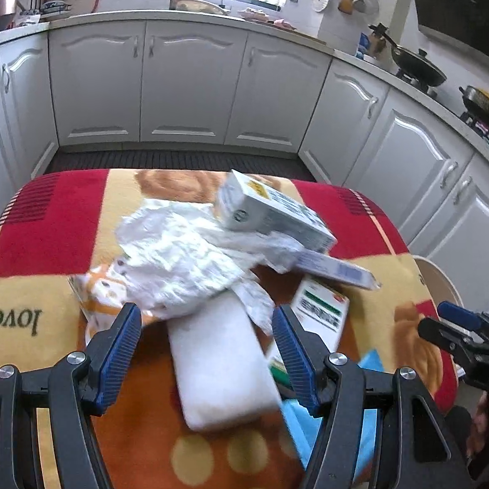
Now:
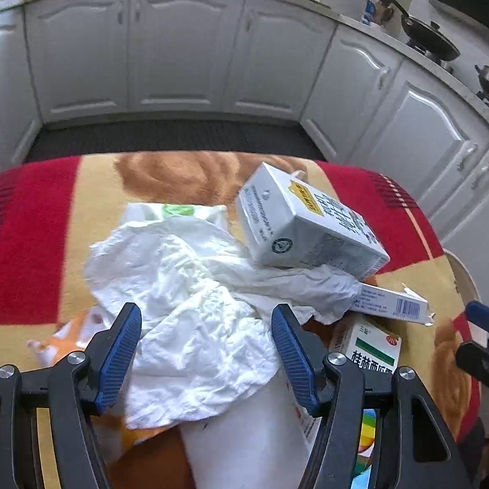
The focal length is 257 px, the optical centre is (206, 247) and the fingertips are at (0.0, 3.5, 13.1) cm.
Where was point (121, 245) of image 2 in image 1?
[141, 219]
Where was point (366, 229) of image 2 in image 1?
[313, 217]
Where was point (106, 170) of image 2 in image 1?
[128, 179]
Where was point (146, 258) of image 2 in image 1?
[156, 228]
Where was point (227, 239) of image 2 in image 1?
[210, 218]
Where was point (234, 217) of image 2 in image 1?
[216, 209]
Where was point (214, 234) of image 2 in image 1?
[201, 215]
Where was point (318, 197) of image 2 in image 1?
[271, 191]
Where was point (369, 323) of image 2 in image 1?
[317, 282]
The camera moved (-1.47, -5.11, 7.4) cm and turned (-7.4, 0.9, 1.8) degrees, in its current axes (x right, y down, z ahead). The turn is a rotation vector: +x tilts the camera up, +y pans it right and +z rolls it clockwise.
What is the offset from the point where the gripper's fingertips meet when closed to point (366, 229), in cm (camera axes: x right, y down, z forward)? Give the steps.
Same point in image 1: (313, 217)
Lens distortion: too large to triangulate
Estimated depth: about 16.2 cm
Right of the camera: about 11.8 cm
Down from the camera: about -1.3 cm
Offset = (right, down, depth) - fingertips = (11.8, -1.3, 16.2) - (0.0, 3.5, 13.1) = (11.8, -4.8, 3.1) cm
Between the fingers? no
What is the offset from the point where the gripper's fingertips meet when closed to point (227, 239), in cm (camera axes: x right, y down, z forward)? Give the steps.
Same point in image 1: (210, 218)
Lens distortion: small
With the camera's turn undone = (210, 218) rotated by (7.4, -0.9, -1.8) degrees = (205, 184)
Shift in y = 184 - 239 = -55 px
Pixels from centre = 184 - 247 = -63 px
Depth = (focal length * move down - pixels from centre * move ahead) / shift = (257 * (-5.11) - (-63) * 7.4) / (-55) = (-1313.27 - (-466.2)) / (-55) = -847.07 / (-55) = 15.4 cm
Right of the camera = (x - centre x) * depth / focal length = (227 - 206) * 15.4 / 257 = 1.3 cm
Down from the camera = (y - centre y) * depth / focal length = (239 - 247) * 15.4 / 257 = -0.5 cm
Offset = (right, down, depth) - fingertips = (1.3, -0.5, 15.4) - (0.0, 3.5, 13.1) = (1.3, -4.0, 2.3) cm
Between the fingers? no
